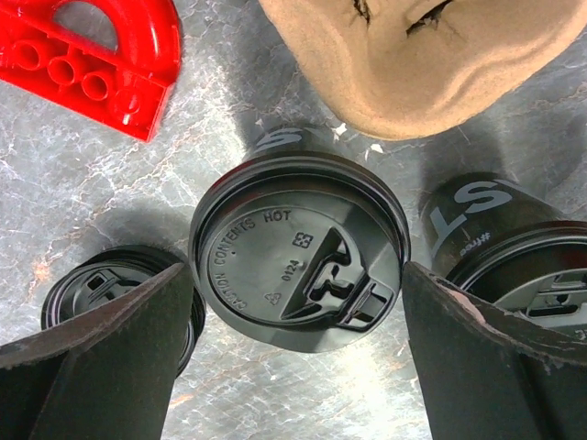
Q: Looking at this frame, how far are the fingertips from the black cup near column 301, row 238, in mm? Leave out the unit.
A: 14
